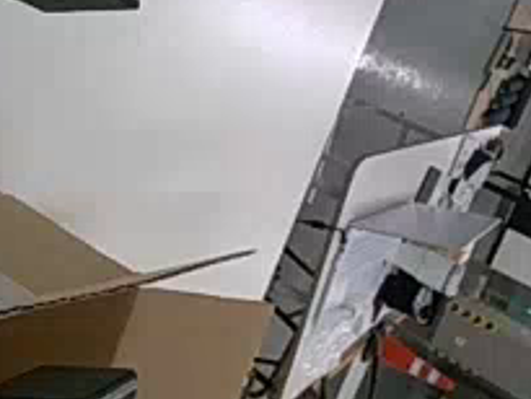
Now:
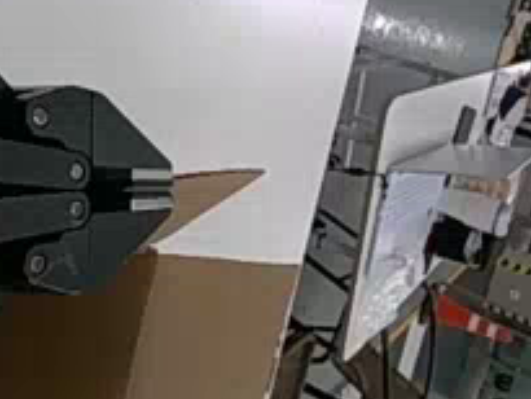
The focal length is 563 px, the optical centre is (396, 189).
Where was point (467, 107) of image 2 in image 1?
[433, 168]
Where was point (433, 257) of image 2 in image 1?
[382, 307]
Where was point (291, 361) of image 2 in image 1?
hidden
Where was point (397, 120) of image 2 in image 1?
[364, 178]
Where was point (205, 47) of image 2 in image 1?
[191, 134]
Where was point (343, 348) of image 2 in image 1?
[281, 392]
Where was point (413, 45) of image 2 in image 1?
[390, 89]
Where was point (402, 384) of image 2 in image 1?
out of view
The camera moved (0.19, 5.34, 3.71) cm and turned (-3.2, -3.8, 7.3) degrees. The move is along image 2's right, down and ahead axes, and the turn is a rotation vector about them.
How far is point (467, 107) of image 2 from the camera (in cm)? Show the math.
Same point in image 1: (433, 168)
Lens distortion: small
Without the rotation = (433, 168) rotated by (3.2, 3.8, -7.3) degrees = (466, 129)
Disparity in y = 129 - 107 = 22 px
Pixels from centre = 129 - 189 = -60 px
Depth = (focal length × move down - pixels from centre × move ahead) / disparity = (563 × 5.34 - (-60) × 3.71) / 22 = (3006.42 - (-222.6)) / 22 = 3229.02 / 22 = 146.8 cm
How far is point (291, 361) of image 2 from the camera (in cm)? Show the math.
Same point in image 1: hidden, so can't triangulate
Estimated depth ≈ 169.9 cm
